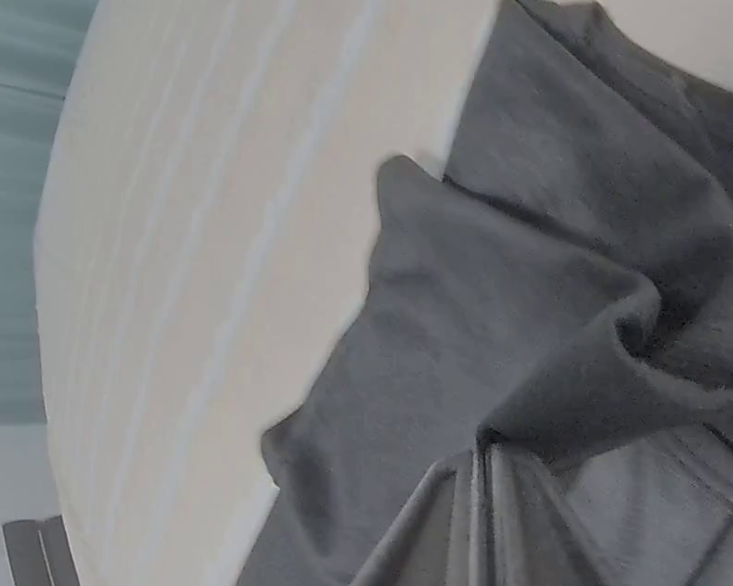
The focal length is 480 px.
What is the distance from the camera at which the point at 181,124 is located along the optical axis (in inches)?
13.23

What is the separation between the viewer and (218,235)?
0.28 meters

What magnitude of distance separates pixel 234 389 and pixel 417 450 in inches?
5.39

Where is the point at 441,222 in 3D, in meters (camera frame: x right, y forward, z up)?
(0.020, 0.131, 0.019)

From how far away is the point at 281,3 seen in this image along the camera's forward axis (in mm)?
237

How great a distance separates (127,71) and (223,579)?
1.692ft

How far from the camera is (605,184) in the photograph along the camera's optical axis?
3.87 inches

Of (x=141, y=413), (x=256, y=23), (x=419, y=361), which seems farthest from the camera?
(x=141, y=413)

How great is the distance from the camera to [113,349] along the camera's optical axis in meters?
0.46

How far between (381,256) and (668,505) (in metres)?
0.11

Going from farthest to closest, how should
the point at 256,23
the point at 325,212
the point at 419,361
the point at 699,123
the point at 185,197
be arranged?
the point at 185,197
the point at 256,23
the point at 325,212
the point at 419,361
the point at 699,123

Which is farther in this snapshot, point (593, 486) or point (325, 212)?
point (325, 212)

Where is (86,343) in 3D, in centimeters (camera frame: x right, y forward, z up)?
(-34.1, 56.8, -6.9)

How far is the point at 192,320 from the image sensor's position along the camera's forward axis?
30.1 cm

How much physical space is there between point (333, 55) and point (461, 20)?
7.2 cm

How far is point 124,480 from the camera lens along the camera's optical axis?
44.7 cm

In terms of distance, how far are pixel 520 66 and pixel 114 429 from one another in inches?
19.68

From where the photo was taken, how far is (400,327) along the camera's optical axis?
0.15m

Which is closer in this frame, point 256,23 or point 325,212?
point 325,212

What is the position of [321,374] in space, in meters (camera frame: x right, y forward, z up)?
(-0.017, 0.178, -0.029)

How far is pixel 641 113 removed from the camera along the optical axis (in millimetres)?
92

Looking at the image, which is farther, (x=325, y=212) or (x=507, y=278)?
(x=325, y=212)

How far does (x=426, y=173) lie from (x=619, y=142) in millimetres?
60
